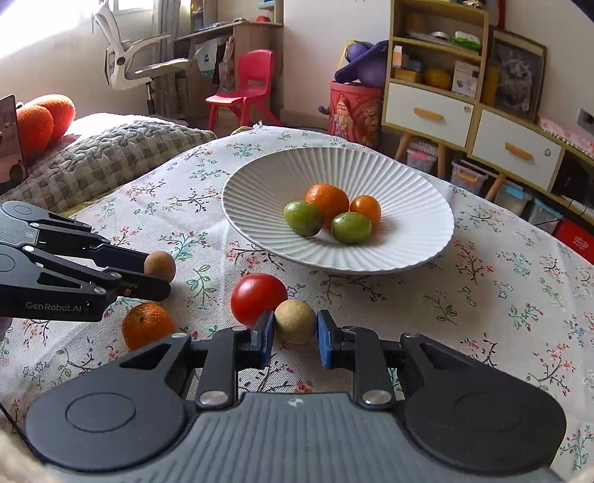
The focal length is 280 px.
Comparing how far the red chair @ x=247, y=87 and the pale brown round fruit @ x=295, y=320 are from the camera, the farther is the red chair.
Checking the orange @ x=147, y=325 against the grey knitted cushion @ x=100, y=156, the one with less depth is the orange.
Between the white ribbed plate @ x=416, y=208 and the red tomato @ x=258, y=298, the nearer to the camera turns out to be the red tomato.
The estimated depth of point x=251, y=292 from the camera is 165 mm.
